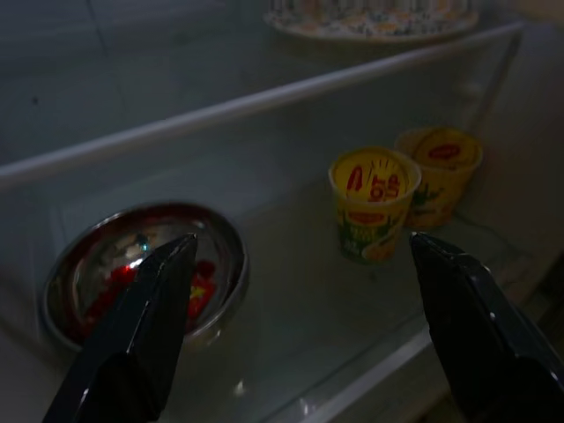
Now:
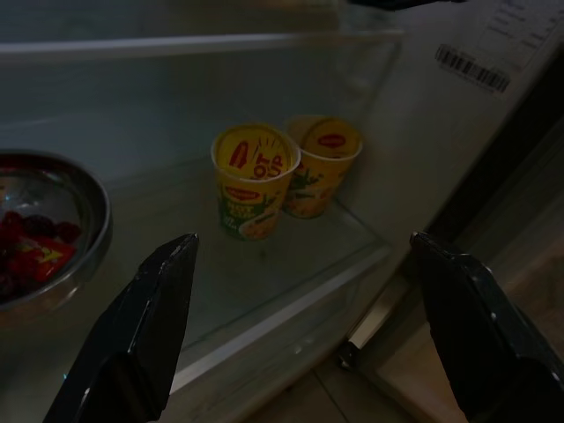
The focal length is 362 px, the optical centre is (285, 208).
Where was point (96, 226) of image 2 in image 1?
[236, 263]
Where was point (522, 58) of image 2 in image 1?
out of view
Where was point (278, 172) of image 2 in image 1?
[396, 191]
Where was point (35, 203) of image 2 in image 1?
hidden
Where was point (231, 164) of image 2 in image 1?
[348, 189]
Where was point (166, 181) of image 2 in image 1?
[280, 213]
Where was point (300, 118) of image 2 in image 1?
[409, 134]
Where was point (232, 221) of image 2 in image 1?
[354, 245]
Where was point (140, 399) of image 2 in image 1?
on the gripper
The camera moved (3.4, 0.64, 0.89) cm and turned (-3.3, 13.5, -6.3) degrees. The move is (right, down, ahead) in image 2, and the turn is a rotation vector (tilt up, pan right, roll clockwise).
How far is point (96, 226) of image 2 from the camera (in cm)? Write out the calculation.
Match in image 1: (236, 263)
Lens distortion: small
Without the rotation = (236, 263) rotated by (3.3, -13.5, 6.3) degrees = (140, 234)
Shift in x = 140 - 96 = 44 px
Pixels from centre = 140 - 285 = -145 px
Depth = (focal length * move right - pixels from centre * move ahead) / shift = (362 * 3.4 - (-145) * 0.89) / 44 = (1230.8 - (-129.05)) / 44 = 1359.85 / 44 = 30.9 cm
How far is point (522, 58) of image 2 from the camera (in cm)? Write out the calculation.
Match in image 1: out of view, so can't triangulate
Depth by eye: about 28.1 cm
